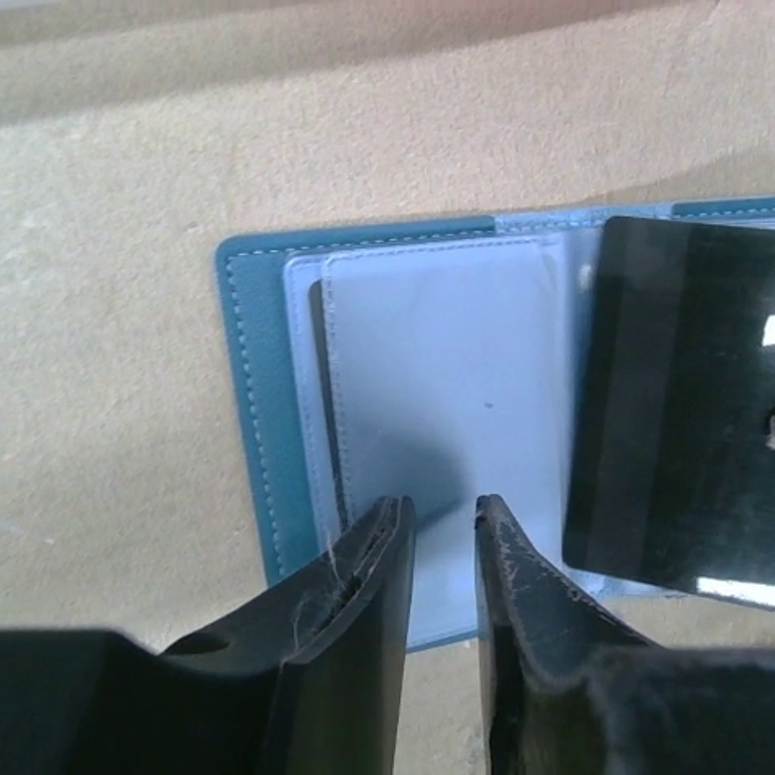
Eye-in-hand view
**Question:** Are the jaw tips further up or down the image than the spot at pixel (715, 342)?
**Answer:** down

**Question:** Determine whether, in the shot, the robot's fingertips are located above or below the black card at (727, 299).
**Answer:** below

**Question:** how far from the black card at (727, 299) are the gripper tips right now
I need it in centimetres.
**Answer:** 7.6

